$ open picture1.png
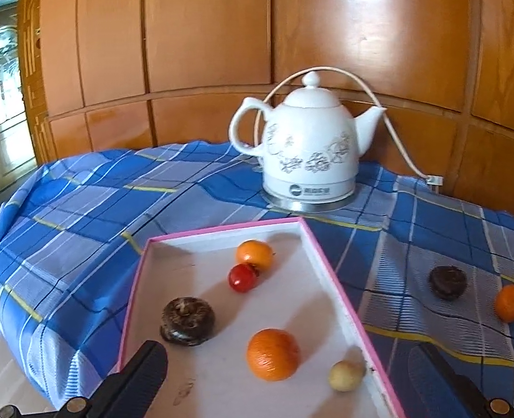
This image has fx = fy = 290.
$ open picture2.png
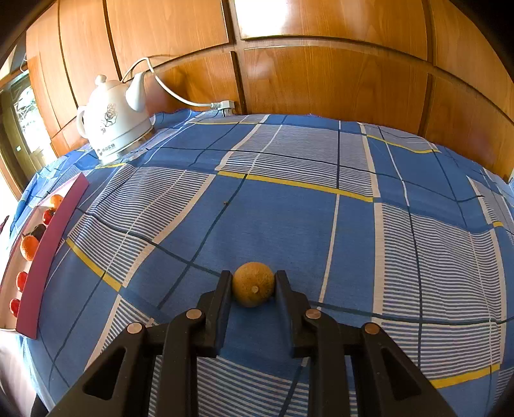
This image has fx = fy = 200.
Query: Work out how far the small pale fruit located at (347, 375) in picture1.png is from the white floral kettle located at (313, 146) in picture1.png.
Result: 28.8 cm.
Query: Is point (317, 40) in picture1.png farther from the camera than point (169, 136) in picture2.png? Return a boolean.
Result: True
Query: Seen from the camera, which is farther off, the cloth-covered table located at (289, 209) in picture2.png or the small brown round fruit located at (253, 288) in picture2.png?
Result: The cloth-covered table.
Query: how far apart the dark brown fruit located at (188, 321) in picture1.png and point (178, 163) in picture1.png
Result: 48.6 cm.
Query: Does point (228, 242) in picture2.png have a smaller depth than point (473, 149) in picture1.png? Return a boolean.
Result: True
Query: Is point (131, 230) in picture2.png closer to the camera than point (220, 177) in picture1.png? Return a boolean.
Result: True
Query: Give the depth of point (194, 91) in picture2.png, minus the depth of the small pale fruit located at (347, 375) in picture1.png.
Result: 20.1 cm.
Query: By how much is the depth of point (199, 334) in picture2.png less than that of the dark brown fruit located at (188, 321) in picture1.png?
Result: 15.3 cm.
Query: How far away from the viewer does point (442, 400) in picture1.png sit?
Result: 6.0 cm.
